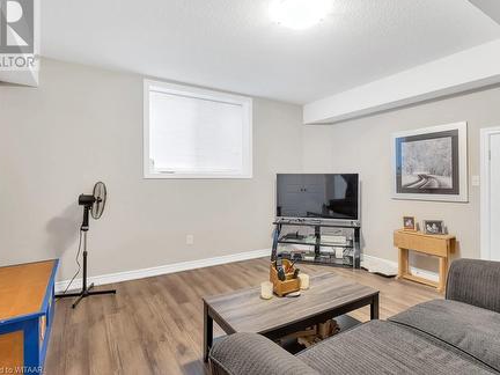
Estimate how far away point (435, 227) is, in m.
3.287
